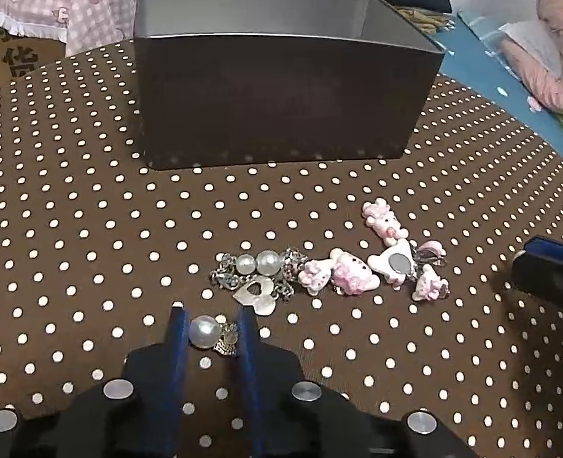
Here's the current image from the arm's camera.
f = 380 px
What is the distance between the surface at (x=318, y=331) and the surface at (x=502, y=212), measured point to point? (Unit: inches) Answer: 5.6 in.
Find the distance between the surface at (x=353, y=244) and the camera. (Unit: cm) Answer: 16.5 cm.
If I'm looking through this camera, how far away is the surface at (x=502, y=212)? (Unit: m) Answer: 0.201 m.
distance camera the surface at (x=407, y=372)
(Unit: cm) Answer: 13.2 cm.
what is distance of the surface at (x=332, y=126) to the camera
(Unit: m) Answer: 0.178 m.
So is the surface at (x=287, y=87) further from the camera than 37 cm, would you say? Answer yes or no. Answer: No.
